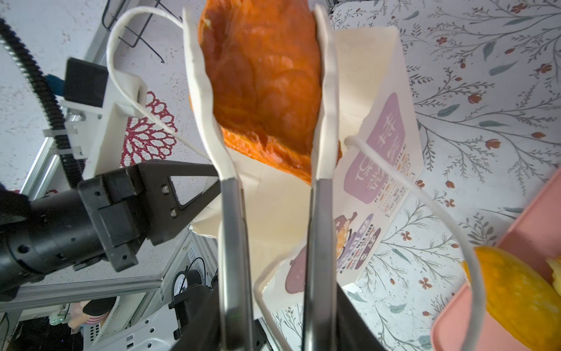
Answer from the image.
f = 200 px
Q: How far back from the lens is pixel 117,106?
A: roughly 0.160 meters
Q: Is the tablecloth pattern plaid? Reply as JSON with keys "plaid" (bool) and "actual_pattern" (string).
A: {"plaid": false, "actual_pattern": "floral, with leafy sprigs and small flowers"}
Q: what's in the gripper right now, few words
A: a shiny, wrinkled orange-brown item
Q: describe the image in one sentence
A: A wrist camera looks down past two gripper fingers at a white bag with purple printing on a floral tablecloth, with a pink container at the right and black and white robot parts at the left.
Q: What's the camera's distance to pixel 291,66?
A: roughly 0.094 meters
